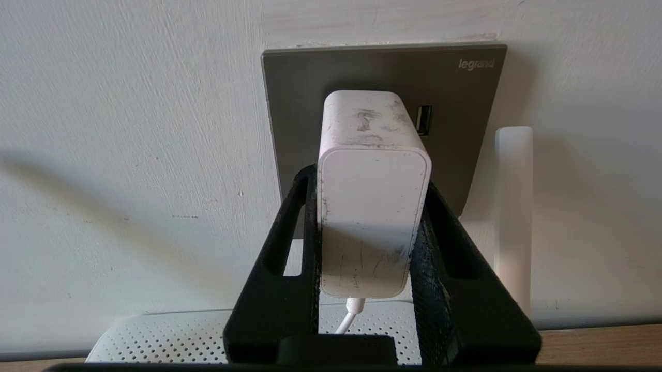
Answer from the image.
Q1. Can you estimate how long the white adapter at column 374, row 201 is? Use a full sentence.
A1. The estimate for the length of the white adapter at column 374, row 201 is 7.3 centimetres.

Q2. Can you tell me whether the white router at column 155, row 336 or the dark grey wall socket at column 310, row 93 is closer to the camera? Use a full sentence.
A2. Checking the white router at column 155, row 336 against the dark grey wall socket at column 310, row 93, the one with less depth is the dark grey wall socket.

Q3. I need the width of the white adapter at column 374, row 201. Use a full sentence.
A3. To fit around the white adapter at column 374, row 201, the fingers should spread 3.0 centimetres.

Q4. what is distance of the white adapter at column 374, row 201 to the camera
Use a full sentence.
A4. Relative to the camera, the white adapter at column 374, row 201 sits at a depth of 9.5 centimetres.

